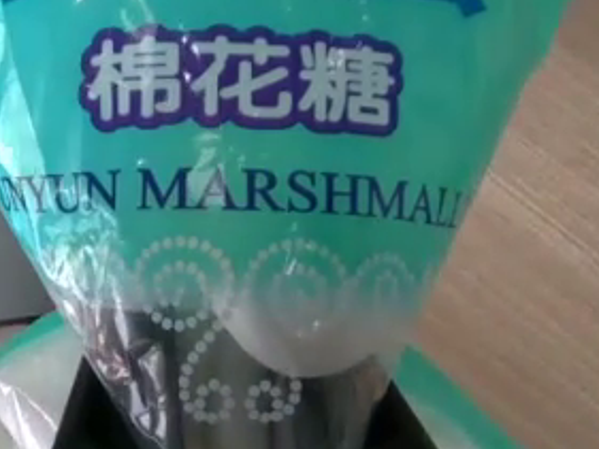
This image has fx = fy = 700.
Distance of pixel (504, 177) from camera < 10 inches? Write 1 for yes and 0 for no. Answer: 0
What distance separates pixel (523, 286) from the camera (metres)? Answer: About 0.452 metres from the camera.
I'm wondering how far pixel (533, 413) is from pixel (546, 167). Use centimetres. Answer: About 14.8 centimetres, straight-line.
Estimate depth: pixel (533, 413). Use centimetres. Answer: I'd estimate 44.5 centimetres.
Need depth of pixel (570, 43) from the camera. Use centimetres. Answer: 46.1 centimetres.
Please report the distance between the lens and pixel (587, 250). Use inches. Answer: It's roughly 17.8 inches from the lens.
